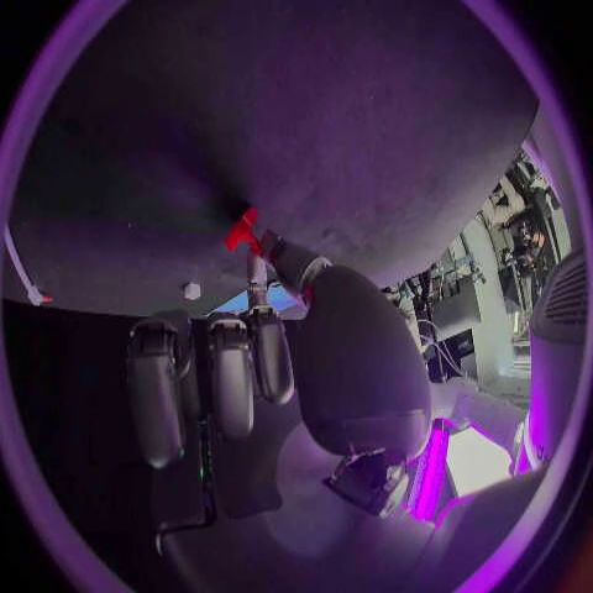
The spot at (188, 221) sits 10.9 cm from the camera.
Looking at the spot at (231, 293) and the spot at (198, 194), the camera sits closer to the spot at (198, 194).
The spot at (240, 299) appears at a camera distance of 30.0 cm.
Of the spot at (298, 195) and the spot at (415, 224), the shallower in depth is the spot at (298, 195).
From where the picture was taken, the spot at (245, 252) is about 17.3 cm away.
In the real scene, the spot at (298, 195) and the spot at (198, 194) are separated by 7.3 cm, point to point.
